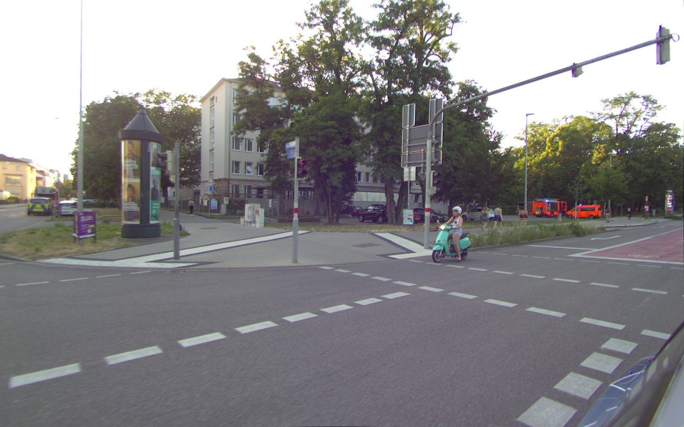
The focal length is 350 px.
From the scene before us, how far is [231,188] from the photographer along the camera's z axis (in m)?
49.0

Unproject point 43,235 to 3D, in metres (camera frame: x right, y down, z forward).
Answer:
(-12.57, 1.08, 15.14)

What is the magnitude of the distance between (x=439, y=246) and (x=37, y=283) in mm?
9861

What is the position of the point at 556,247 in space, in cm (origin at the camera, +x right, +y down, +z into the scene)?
(903, 149, 1460)

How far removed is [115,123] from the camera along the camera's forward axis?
29.3 metres

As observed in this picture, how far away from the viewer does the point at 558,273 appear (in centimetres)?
834

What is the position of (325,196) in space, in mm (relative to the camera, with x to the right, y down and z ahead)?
(-914, -962, 27665)

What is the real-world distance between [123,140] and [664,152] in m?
79.2

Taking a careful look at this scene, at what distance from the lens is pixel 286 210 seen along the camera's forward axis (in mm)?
42971

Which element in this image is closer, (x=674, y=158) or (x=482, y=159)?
(x=482, y=159)

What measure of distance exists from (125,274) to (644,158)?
76.4 m

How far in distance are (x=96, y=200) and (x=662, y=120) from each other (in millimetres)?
101474

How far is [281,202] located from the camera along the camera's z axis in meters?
38.8

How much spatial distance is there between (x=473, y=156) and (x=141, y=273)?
2671 centimetres

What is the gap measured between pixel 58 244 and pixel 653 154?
77.3 m

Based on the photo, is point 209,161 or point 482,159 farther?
point 209,161

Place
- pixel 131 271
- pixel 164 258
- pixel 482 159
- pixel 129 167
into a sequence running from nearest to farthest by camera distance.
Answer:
pixel 131 271 → pixel 164 258 → pixel 129 167 → pixel 482 159

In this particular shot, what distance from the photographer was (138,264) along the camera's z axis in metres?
9.71

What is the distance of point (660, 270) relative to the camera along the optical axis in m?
8.47

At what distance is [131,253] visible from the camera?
1148 cm

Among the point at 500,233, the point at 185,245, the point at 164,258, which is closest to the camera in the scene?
the point at 164,258

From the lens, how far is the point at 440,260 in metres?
10.7
